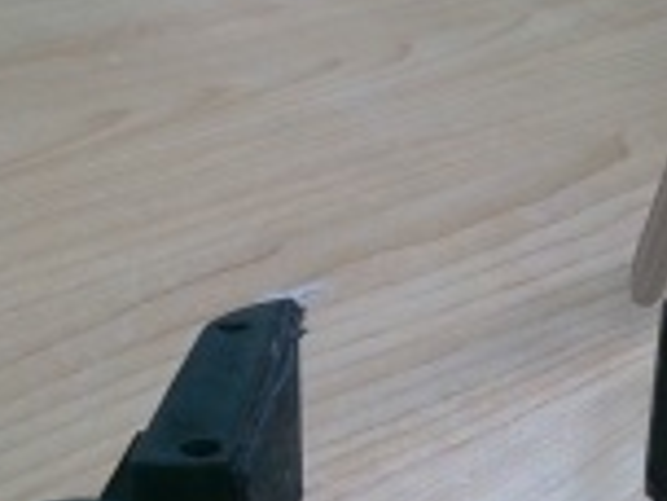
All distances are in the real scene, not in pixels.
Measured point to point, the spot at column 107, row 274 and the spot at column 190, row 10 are 0.18m apart.
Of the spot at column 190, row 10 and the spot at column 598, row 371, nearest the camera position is the spot at column 598, row 371.
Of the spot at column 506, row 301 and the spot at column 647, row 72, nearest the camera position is the spot at column 506, row 301.
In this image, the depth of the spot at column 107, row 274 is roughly 0.24m.
